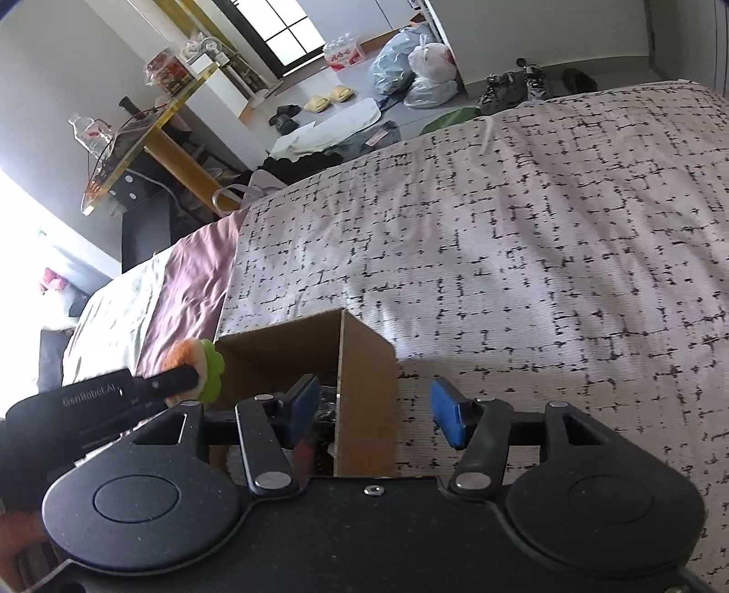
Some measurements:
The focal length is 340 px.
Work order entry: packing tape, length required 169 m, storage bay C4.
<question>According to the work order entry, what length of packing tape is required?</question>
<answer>169 m</answer>
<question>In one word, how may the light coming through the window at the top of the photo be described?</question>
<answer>Bright</answer>
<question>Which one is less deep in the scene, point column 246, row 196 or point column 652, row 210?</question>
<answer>point column 652, row 210</answer>
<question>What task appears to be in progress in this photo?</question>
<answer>Moving a soft toy into or out of a box</answer>
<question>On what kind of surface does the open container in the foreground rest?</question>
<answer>It rests on a light, wrinkled fabric covering with a dark speckled pattern.</answer>
